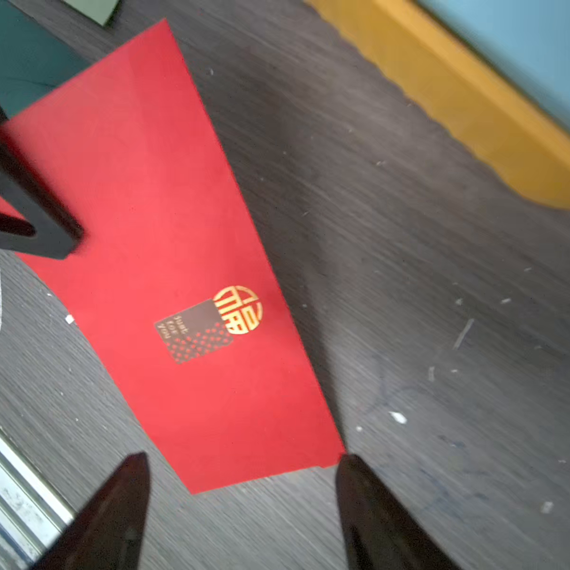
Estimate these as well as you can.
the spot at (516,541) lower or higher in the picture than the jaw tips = lower
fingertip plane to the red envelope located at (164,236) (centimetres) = 7.7
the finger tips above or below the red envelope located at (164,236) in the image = below
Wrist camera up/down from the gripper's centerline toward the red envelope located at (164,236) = up
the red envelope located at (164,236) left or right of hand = left
